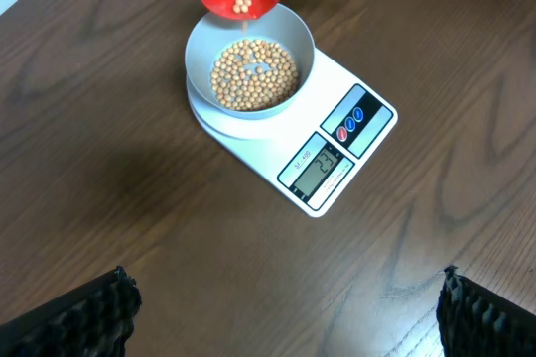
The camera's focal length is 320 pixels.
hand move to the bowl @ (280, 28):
1 cm left / 7 cm up / 29 cm forward
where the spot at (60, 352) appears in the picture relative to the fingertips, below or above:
below
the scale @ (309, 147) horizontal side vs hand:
right
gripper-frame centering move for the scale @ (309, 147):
2 cm right / 5 cm down
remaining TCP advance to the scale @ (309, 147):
25 cm
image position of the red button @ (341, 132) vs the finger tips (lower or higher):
higher
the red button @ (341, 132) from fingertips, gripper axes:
6 cm right / 4 cm down / 26 cm forward
